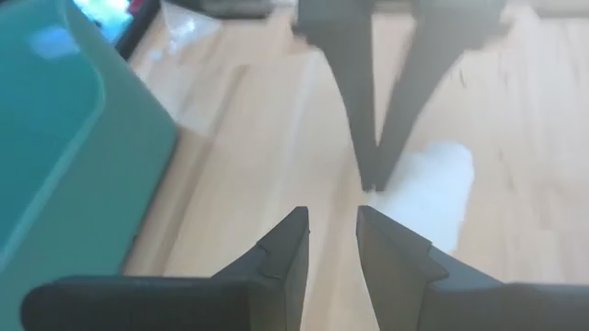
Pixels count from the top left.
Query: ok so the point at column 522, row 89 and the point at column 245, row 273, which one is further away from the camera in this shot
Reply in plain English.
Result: Checking the point at column 522, row 89 against the point at column 245, row 273, the farther from the camera turns out to be the point at column 522, row 89.
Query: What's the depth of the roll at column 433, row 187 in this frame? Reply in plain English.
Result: From the viewpoint of this photo, the roll at column 433, row 187 is 6.4 inches away.
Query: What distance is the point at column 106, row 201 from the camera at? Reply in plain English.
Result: The camera depth at the point at column 106, row 201 is 7.7 inches.
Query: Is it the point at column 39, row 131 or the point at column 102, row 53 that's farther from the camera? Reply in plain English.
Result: Of the point at column 39, row 131 and the point at column 102, row 53, the more distant from the viewpoint is the point at column 39, row 131.
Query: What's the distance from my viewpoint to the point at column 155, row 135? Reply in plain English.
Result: The photo places the point at column 155, row 135 at a depth of 9.5 inches.
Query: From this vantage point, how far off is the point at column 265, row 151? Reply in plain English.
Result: The distance from the camera to the point at column 265, row 151 comes out to 8.9 inches.
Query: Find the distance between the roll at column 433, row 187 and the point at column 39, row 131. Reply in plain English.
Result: The vector from the roll at column 433, row 187 to the point at column 39, row 131 has a length of 14.3 inches.
